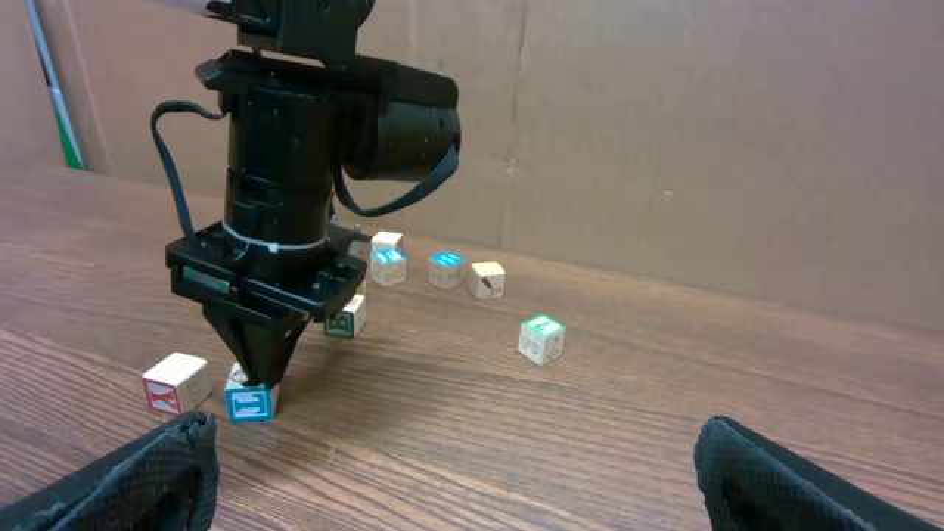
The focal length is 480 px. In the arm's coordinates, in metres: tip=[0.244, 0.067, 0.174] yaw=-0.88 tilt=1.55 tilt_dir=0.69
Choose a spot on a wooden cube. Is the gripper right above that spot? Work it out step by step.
Wooden cube: at (447, 263)
Spot straight below the gripper: below the image
Error right in the image ≈ -0.016 m
Error up in the image ≈ 0.410 m
Image right, in the arm's axes = (cos(yaw), sin(yaw)) = (cos(-0.88), sin(-0.88)) = (0.637, -0.771)
Image up, in the arm's axes = (-sin(yaw), cos(yaw)) = (0.771, 0.637)
Move = error right × image right + error up × image up = -0.016 × (0.637, -0.771) + 0.410 × (0.771, 0.637) = (0.306, 0.274) m
New position = tip + move = (0.244, 0.067) + (0.306, 0.274) = (0.550, 0.341) m
Distance to move = √(0.306² + 0.274²) = 0.411 m
Lined up (within 0.02 m)? 0.411 ≥ 0.02, so no
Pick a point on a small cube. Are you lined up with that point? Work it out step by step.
Small cube: at (179, 384)
Spot straight below the gripper: below the image
Error right in the image ≈ -0.193 m
Error up in the image ≈ 0.189 m
Image right, in the arm's axes = (cos(yaw), sin(yaw)) = (cos(-0.88), sin(-0.88)) = (0.637, -0.771)
Image up, in the arm's axes = (-sin(yaw), cos(yaw)) = (0.771, 0.637)
Move = error right × image right + error up × image up = -0.193 × (0.637, -0.771) + 0.189 × (0.771, 0.637) = (0.023, 0.269) m
New position = tip + move = (0.244, 0.067) + (0.023, 0.269) = (0.267, 0.336) m
Distance to move = √(0.023² + 0.269²) = 0.270 m
Lined up (within 0.02 m)? 0.270 ≥ 0.02, so no
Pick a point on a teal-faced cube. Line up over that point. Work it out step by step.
Teal-faced cube: at (348, 323)
Spot straight below the gripper: below the image
Error right in the image ≈ -0.100 m
Error up in the image ≈ 0.299 m
Image right, in the arm's axes = (cos(yaw), sin(yaw)) = (cos(-0.88), sin(-0.88)) = (0.637, -0.771)
Image up, in the arm's axes = (-sin(yaw), cos(yaw)) = (0.771, 0.637)
Move = error right × image right + error up × image up = -0.100 × (0.637, -0.771) + 0.299 × (0.771, 0.637) = (0.167, 0.268) m
New position = tip + move = (0.244, 0.067) + (0.167, 0.268) = (0.411, 0.335) m
Distance to move = √(0.167² + 0.268²) = 0.316 m
Already lined up (within 0.02 m)? 0.316 ≥ 0.02, so no
